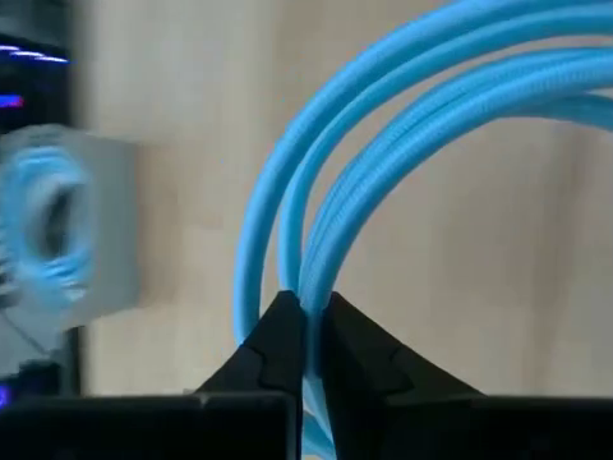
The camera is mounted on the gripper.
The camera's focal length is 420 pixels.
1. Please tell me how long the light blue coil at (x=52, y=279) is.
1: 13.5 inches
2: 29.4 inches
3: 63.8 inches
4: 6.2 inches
4
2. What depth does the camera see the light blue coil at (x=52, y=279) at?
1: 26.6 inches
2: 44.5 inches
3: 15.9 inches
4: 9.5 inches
3
